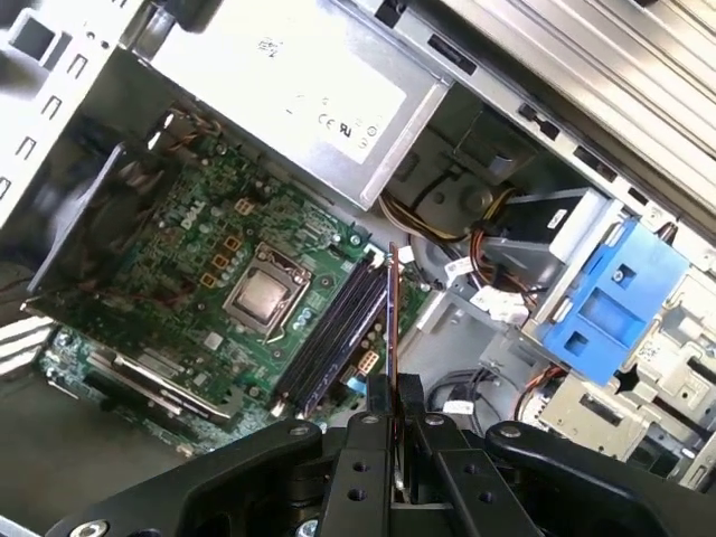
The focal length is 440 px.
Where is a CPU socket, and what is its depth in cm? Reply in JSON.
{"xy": [272, 284], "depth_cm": 36.8}
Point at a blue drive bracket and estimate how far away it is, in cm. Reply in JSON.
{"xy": [628, 279], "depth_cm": 23.5}
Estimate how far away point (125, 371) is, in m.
0.36
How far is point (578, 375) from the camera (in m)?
0.25
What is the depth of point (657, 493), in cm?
8.2
